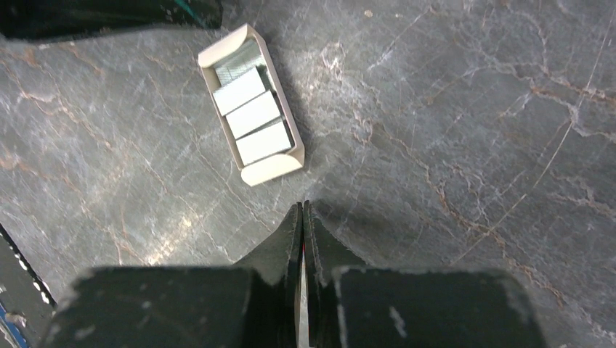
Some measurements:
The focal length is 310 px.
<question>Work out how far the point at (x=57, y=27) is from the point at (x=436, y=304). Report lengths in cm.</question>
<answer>Straight line: 15.5 cm.</answer>
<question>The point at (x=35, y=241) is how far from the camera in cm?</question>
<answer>24.1 cm or so.</answer>
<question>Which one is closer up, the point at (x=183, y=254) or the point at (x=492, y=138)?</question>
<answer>The point at (x=492, y=138) is nearer the lens.</answer>
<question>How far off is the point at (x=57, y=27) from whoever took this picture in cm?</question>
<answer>The point at (x=57, y=27) sits about 11.8 cm away.</answer>
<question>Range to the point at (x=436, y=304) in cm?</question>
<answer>Maybe 3.1 cm.</answer>
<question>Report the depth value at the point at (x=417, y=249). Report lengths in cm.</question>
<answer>Maybe 13.9 cm.</answer>
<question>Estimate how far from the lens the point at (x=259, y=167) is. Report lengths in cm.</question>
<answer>Maybe 14.3 cm.</answer>
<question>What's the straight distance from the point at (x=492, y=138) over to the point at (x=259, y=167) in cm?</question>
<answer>I get 9.7 cm.</answer>
